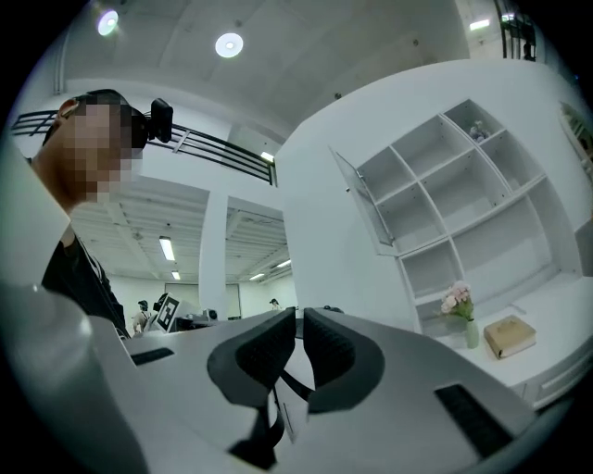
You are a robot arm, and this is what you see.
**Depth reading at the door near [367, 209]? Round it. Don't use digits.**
fifty-eight centimetres

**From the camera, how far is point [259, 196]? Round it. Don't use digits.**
one hundred eighty-nine centimetres

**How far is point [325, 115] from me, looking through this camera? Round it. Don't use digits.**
one hundred sixty-four centimetres

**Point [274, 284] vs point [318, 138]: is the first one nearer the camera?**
no

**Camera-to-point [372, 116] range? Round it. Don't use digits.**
one hundred ten centimetres

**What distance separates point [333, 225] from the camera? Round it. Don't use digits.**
one hundred thirty-five centimetres

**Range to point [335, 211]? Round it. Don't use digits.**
one hundred thirty-four centimetres

